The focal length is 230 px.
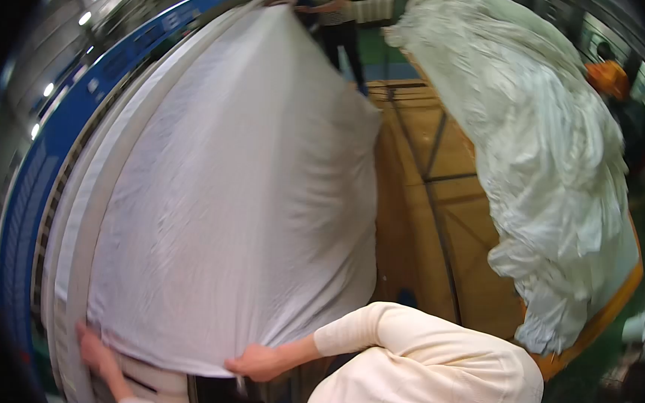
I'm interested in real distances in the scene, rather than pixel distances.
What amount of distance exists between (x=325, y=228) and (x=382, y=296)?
57.6 centimetres

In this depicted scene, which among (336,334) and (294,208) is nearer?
(336,334)

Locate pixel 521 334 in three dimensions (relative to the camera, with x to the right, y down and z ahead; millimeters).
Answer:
(618, 422, 419)

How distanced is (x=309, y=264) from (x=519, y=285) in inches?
30.43

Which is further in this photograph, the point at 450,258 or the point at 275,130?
the point at 450,258

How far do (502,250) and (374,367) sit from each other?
617 mm

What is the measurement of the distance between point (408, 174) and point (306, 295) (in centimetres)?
122.2

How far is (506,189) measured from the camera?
559mm

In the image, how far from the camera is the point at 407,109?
7.286ft

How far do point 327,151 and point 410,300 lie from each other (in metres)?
1.015

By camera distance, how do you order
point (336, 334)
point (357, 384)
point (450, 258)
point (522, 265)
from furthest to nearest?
point (450, 258)
point (522, 265)
point (336, 334)
point (357, 384)

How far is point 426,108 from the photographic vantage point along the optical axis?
2409 millimetres

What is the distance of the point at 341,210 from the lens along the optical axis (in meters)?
1.345

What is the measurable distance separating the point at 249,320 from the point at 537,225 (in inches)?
31.65

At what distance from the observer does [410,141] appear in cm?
181.9

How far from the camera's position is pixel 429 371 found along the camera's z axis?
15.6 cm

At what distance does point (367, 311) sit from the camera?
13.32 inches

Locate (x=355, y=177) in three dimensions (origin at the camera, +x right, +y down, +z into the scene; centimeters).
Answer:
(22.2, -16.2, 154.2)

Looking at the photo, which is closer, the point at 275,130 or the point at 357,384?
the point at 357,384

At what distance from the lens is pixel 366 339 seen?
1.030 feet

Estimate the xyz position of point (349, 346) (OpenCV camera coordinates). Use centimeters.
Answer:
(4.0, 24.1, 32.4)

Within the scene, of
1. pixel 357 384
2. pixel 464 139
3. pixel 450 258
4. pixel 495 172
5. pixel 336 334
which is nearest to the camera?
pixel 357 384

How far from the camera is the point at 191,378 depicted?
327mm
